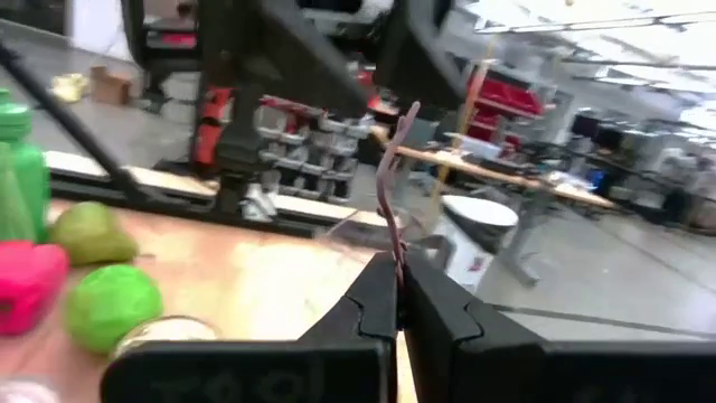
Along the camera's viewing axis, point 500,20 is 4.57 m out.
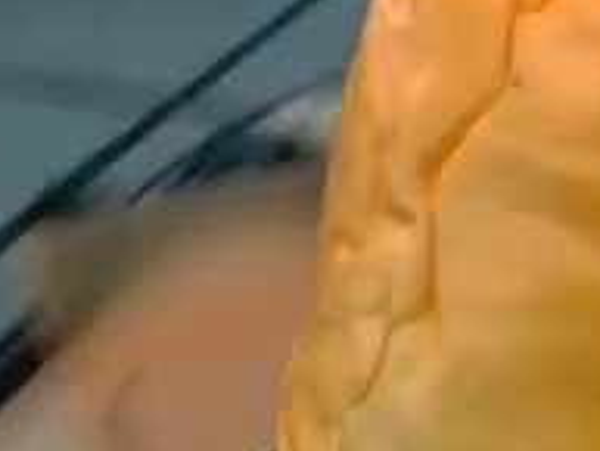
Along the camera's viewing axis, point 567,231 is 0.06 m out.
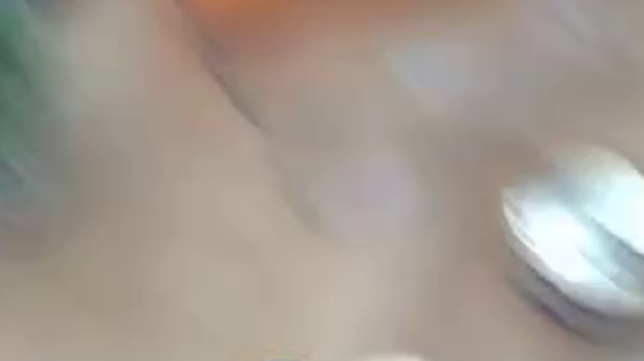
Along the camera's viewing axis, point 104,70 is 0.52 m out.
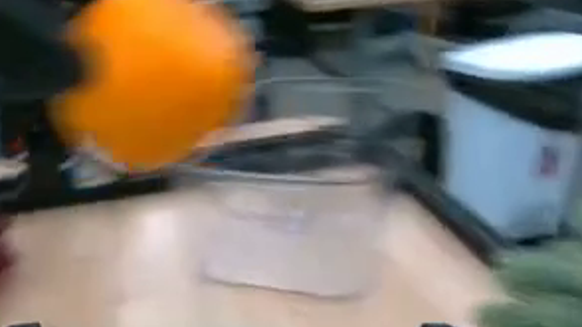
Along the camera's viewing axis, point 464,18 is 3.52 m out.
